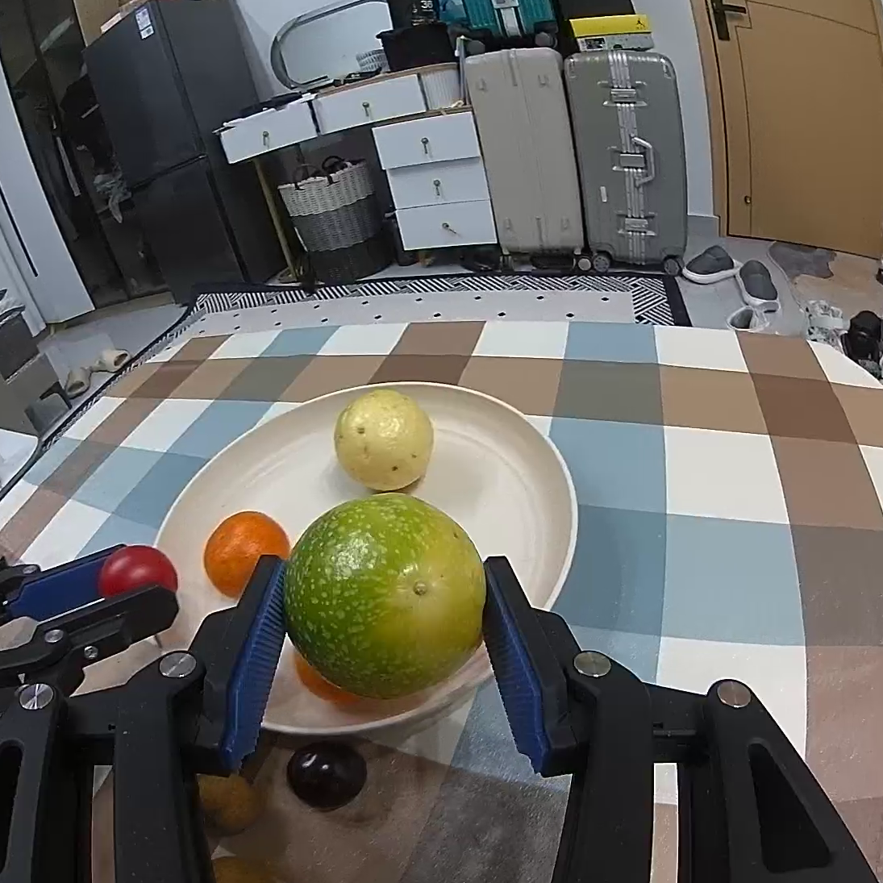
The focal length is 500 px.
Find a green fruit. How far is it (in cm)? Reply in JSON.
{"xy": [384, 585], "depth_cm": 9.0}
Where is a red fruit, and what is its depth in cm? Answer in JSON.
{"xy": [133, 567], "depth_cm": 16.0}
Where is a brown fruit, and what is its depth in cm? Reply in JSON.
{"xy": [231, 803], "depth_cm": 13.2}
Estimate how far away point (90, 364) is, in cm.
210.6
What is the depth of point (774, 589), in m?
0.158
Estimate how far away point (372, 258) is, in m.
1.917
